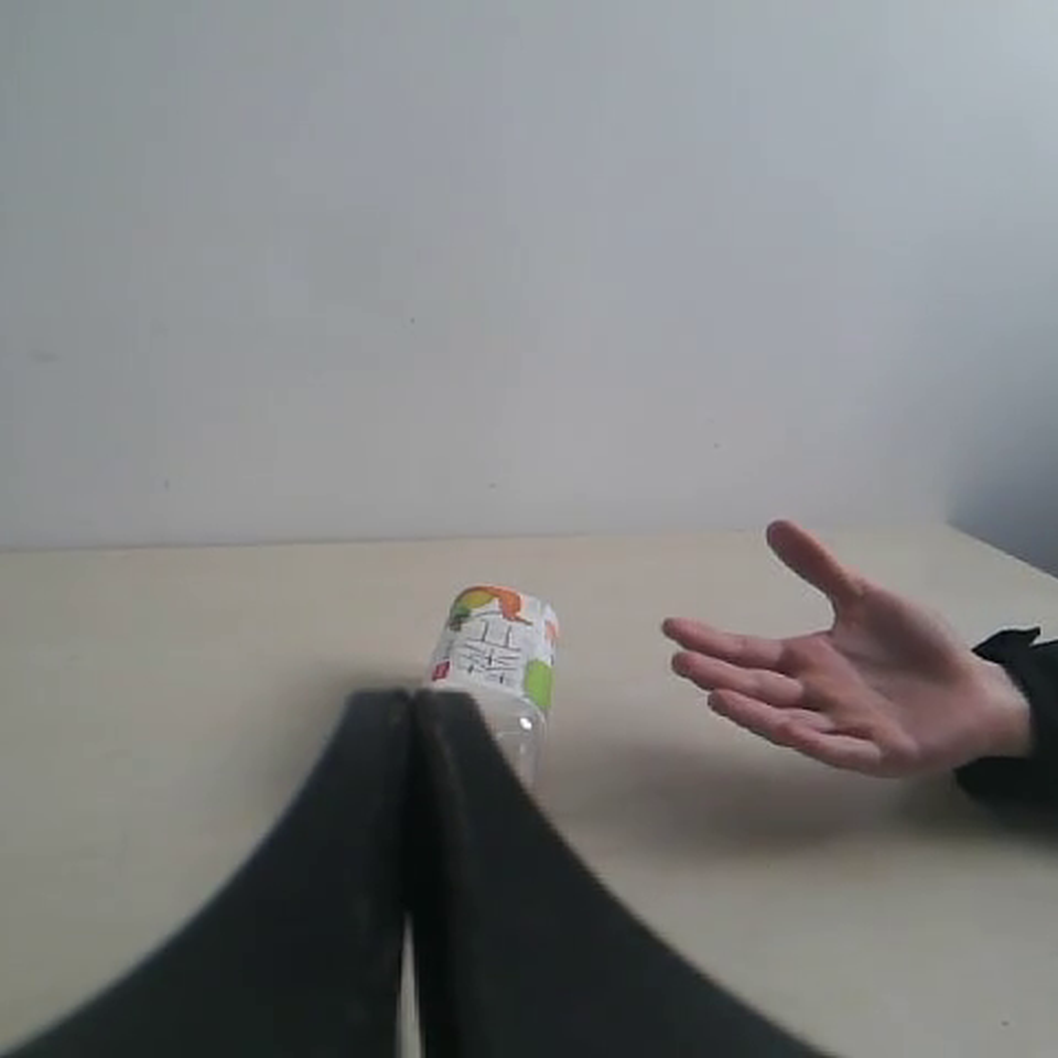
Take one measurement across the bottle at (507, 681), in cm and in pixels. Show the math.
Actual size ≈ 5.9 cm
Opposite edges: (431, 663), (551, 692)
Size in the image = sqrt((551 - 431)^2 + (692 - 663)^2) = 123 px
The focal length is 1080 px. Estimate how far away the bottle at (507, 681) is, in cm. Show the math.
Depth = focal length * actual size / size in the image = 1080 * 5.9 / 123 = 51.8 cm
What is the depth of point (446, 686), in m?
0.485
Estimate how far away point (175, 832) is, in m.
0.452
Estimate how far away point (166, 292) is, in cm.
63.4
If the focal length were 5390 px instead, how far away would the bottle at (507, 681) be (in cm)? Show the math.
Depth = focal length * actual size / size in the image = 5390 * 5.9 / 123 = 258.5 cm
